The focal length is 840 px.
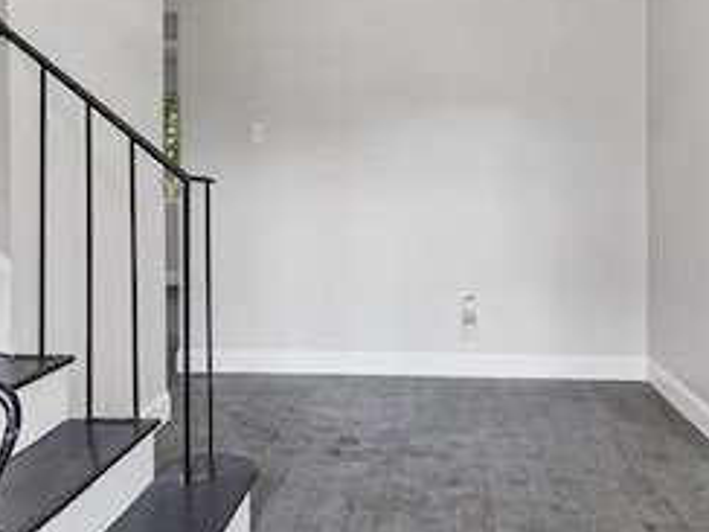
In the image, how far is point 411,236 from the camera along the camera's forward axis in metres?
5.00

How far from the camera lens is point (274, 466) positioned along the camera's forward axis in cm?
352

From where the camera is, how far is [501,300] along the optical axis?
4.95 metres

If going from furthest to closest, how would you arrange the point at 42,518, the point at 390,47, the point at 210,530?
the point at 390,47 > the point at 210,530 > the point at 42,518

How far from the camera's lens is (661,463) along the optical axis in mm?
3539

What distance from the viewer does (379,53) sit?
490cm

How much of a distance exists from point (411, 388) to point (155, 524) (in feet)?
8.28

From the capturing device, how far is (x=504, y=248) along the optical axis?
4935 mm

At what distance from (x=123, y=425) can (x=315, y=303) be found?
2538 mm

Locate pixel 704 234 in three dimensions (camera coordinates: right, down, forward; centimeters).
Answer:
(159, -16, 381)

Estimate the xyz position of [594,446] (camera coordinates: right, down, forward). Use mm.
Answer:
(1049, 770, 3760)

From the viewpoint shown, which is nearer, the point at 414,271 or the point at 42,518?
the point at 42,518

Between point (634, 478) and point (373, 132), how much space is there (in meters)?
2.47

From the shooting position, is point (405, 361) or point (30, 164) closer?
point (30, 164)

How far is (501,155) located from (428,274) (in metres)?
0.82

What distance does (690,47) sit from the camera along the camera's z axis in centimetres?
391

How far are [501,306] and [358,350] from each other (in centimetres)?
88

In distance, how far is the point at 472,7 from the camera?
15.8ft

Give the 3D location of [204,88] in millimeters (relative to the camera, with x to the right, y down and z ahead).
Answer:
(-907, -1089, 5029)

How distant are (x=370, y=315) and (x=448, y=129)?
3.93 feet

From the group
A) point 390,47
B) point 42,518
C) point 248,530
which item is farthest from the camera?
point 390,47

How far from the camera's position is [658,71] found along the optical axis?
4.48 m

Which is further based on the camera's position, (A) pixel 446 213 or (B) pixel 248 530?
(A) pixel 446 213
